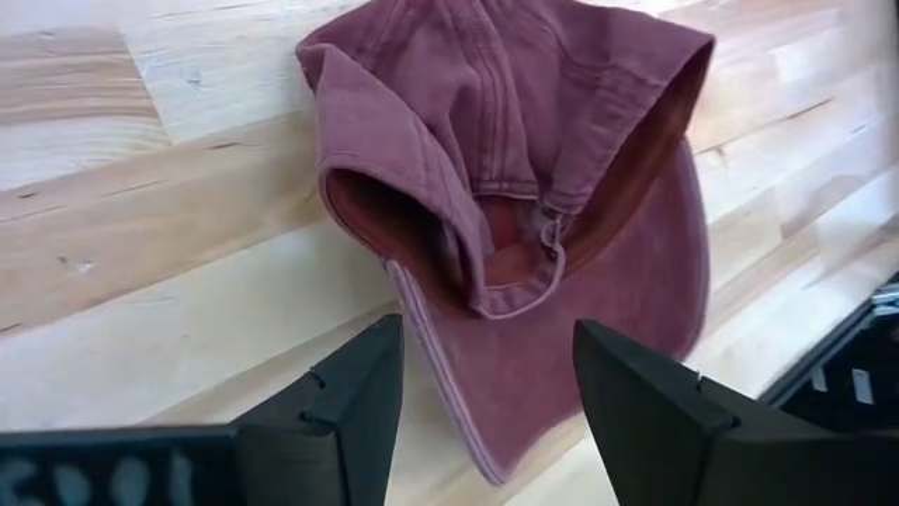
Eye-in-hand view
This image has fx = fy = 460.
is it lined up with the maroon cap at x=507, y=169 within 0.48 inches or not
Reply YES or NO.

NO

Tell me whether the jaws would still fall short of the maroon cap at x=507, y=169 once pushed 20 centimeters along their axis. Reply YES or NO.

NO

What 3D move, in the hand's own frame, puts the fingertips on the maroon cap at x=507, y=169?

0.6 inches to the right, 0.9 inches up, 4.3 inches forward

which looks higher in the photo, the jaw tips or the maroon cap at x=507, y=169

the maroon cap at x=507, y=169

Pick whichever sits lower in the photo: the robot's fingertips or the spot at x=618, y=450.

the spot at x=618, y=450

